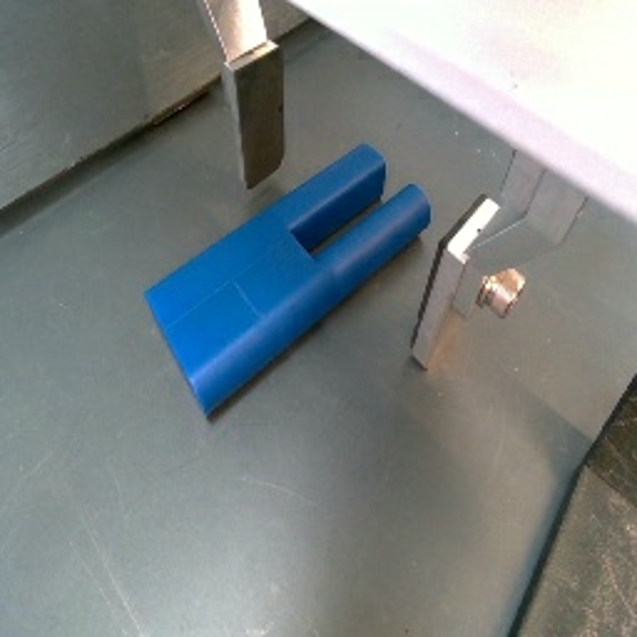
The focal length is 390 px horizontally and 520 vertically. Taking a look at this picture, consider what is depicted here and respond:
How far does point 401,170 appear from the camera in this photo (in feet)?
0.587

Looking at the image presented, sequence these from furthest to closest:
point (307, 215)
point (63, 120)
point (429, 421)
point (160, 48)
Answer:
point (160, 48)
point (63, 120)
point (307, 215)
point (429, 421)

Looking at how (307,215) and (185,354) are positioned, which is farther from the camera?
(307,215)

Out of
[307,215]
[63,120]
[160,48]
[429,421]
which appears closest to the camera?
[429,421]

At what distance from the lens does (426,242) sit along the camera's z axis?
157mm

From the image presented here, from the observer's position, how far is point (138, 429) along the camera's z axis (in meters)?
0.121

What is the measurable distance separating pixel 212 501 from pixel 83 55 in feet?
0.534

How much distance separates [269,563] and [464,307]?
0.076 meters

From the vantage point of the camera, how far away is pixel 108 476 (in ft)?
0.375

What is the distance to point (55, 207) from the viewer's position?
173mm

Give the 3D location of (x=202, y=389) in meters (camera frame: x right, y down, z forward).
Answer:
(-0.031, 0.015, 0.113)

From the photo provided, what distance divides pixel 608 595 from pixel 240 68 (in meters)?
0.159

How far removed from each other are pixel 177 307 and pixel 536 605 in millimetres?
114

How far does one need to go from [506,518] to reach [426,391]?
0.113ft

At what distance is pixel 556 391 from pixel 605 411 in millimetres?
14

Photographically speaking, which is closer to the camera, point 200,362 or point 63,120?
point 200,362

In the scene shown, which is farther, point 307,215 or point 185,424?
point 307,215

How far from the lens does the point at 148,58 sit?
0.189 m

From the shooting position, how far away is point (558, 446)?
0.376ft

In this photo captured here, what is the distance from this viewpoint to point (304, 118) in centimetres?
20.2

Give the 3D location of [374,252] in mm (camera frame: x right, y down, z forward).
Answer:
(22, -18, 138)

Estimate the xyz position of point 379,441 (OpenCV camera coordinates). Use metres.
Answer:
(0.021, 0.027, 0.117)

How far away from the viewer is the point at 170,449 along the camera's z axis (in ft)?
0.386
